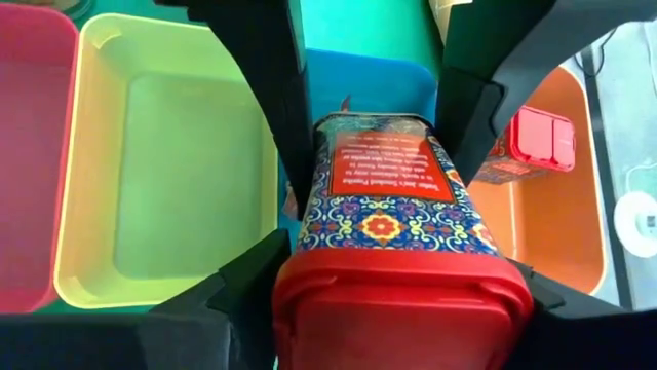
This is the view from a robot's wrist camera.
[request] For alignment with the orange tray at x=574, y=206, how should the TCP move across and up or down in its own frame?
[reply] 21.2 cm right, then 6.8 cm down
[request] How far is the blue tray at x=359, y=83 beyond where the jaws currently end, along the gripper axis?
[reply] 20.7 cm
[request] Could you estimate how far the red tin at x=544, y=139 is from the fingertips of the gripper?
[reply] 22.6 cm
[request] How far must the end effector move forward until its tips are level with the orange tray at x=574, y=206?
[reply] 18.6 cm
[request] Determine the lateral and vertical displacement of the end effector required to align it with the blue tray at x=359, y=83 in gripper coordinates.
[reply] 1.3 cm right, then 3.7 cm up
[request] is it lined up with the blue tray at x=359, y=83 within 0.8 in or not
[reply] no
